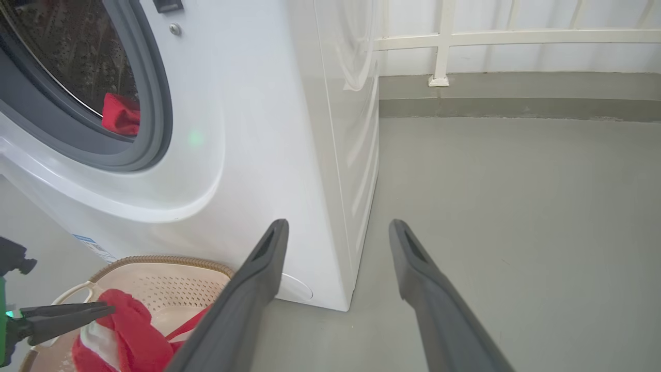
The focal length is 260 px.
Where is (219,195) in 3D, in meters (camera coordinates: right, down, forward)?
(-0.119, 0.008, 0.269)

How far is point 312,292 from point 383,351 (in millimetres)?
136

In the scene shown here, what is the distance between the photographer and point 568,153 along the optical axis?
25.26 inches

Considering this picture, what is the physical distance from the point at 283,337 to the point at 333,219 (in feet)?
0.85

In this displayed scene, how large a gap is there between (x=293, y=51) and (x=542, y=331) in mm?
488

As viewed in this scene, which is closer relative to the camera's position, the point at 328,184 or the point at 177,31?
the point at 177,31

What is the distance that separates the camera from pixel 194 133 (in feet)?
0.79

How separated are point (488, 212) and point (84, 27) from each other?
850 millimetres

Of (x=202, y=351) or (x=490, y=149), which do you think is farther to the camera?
(x=490, y=149)

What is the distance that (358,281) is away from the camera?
0.46 metres

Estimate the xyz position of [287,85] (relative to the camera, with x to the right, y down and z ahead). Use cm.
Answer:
(-2.9, -6.8, 16.7)

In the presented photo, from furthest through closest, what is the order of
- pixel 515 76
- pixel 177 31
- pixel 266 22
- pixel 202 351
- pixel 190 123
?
1. pixel 515 76
2. pixel 190 123
3. pixel 177 31
4. pixel 266 22
5. pixel 202 351

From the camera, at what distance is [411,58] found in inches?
34.32

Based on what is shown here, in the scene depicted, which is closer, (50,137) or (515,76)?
(50,137)

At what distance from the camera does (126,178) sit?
0.33 meters

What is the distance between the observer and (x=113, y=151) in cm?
31.7

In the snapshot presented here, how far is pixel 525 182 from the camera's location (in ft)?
1.93

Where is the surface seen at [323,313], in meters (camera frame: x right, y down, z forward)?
(-0.011, 0.211, 0.421)

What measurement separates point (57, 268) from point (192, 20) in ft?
2.56

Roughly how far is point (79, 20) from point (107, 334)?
50.4 centimetres

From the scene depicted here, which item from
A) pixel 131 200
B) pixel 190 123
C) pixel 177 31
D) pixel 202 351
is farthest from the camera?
pixel 131 200

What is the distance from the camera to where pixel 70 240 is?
656 mm

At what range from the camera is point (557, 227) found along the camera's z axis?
483 mm
